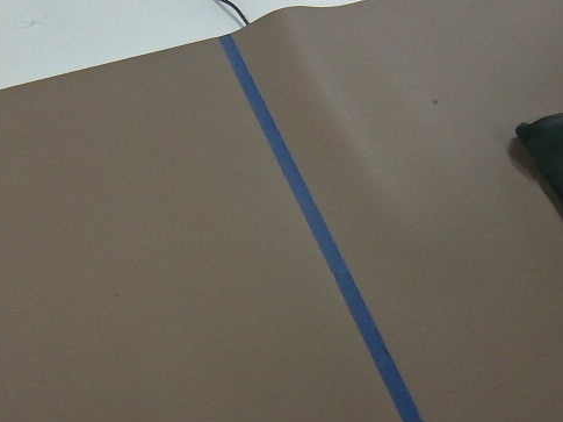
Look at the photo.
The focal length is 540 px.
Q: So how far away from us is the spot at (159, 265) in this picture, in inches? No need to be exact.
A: 12
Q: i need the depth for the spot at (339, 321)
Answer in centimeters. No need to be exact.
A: 30
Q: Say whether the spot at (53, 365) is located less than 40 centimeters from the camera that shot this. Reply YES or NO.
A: YES
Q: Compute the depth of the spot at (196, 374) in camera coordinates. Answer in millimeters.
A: 286
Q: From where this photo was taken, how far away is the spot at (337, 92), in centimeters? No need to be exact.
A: 39
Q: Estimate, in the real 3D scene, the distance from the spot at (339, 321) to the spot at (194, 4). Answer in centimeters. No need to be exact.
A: 43
